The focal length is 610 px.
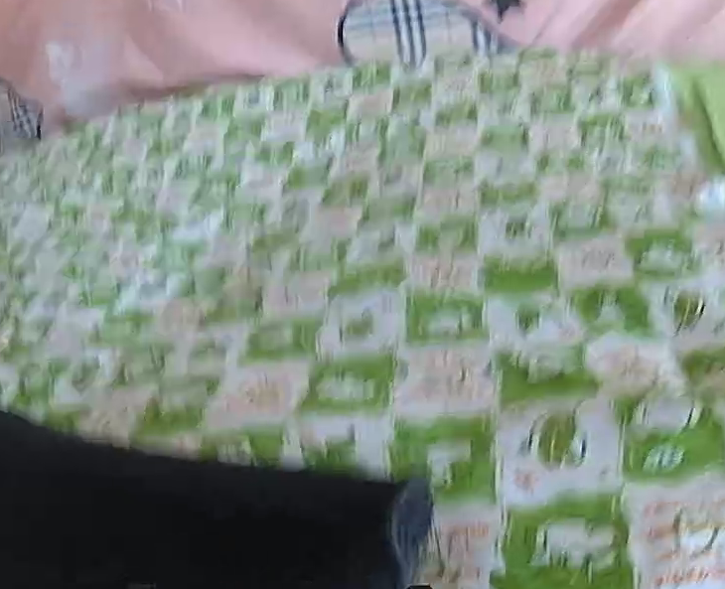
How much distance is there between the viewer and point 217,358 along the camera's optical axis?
0.296 m

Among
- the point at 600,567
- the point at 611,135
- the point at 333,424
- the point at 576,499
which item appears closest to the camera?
the point at 600,567

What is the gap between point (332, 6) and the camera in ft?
2.005

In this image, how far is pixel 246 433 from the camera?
23.7cm

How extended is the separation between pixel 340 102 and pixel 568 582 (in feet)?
1.669

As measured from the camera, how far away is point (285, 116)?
586 millimetres

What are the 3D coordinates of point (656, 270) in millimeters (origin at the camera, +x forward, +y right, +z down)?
(291, 152, -20)

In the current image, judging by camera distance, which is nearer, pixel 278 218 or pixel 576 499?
pixel 576 499

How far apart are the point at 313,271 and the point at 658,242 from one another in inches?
7.92

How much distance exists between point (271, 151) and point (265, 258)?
18.4 centimetres

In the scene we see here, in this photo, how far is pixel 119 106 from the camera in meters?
0.687

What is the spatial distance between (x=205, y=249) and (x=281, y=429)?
9.50 inches

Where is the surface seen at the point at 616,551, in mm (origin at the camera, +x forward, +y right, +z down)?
(156, 77, 70)

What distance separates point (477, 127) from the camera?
1.615 feet

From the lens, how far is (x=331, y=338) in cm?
29.0

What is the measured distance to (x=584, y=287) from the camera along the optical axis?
0.290 metres

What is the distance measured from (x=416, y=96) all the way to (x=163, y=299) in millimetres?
307

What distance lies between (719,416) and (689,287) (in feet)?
0.355

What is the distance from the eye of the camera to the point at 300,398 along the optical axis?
250mm

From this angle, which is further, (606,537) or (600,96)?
(600,96)

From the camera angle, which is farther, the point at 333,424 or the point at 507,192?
the point at 507,192

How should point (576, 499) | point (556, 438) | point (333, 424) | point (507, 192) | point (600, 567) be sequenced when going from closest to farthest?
point (600, 567)
point (576, 499)
point (556, 438)
point (333, 424)
point (507, 192)

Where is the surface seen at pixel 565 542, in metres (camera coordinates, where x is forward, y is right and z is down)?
(0.163, 0.062, 0.069)
